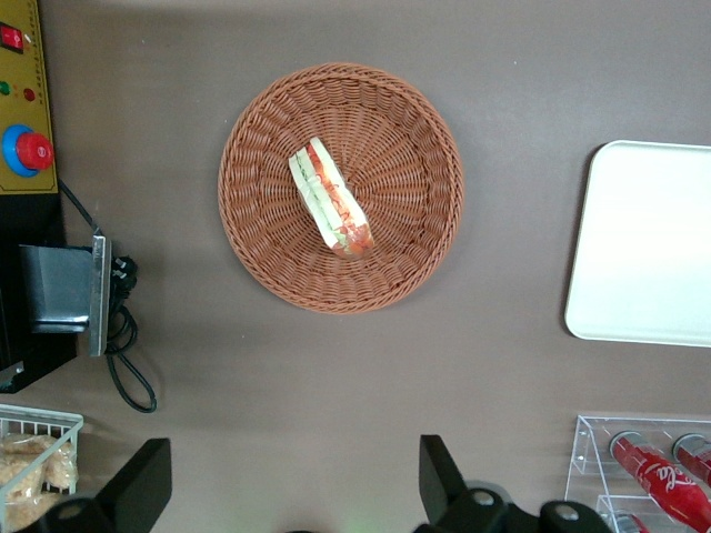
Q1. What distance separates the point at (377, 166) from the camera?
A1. 0.547 metres

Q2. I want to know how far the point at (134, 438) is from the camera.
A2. 0.646 metres

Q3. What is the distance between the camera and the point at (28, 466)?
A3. 0.541 metres

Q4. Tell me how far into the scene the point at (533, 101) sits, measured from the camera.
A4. 0.540 metres

